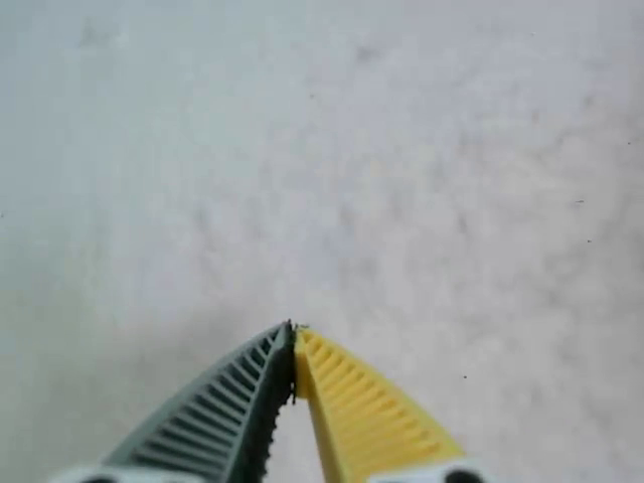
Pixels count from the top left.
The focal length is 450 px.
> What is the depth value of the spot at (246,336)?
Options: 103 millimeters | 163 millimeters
163 millimeters
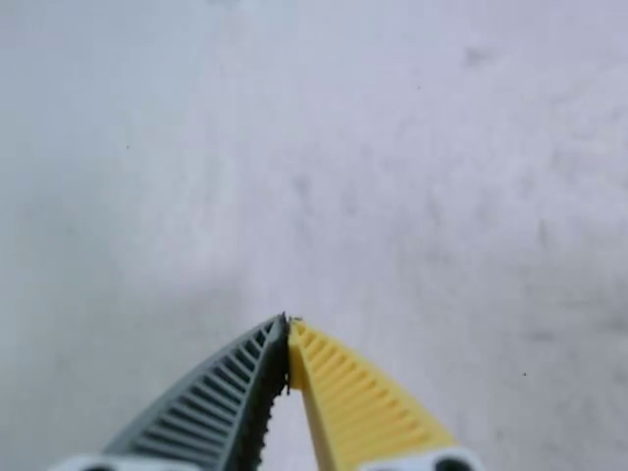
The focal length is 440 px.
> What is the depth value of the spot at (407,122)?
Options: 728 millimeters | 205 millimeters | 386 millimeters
205 millimeters
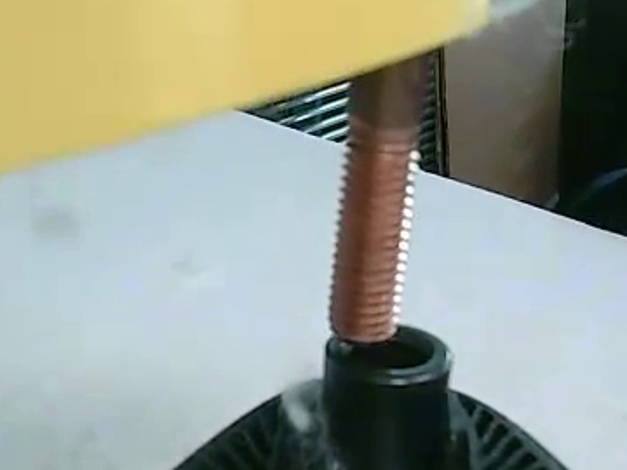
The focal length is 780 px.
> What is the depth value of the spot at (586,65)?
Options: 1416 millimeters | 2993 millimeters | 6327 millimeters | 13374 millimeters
1416 millimeters
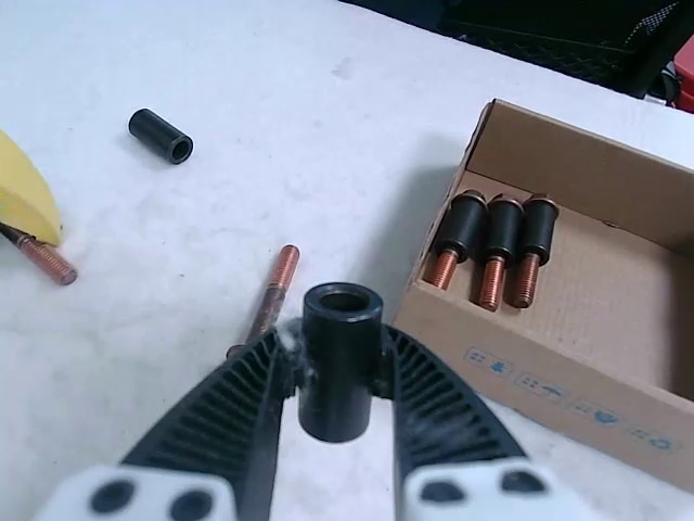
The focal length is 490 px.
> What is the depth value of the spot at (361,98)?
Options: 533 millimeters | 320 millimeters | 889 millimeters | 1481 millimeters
320 millimeters
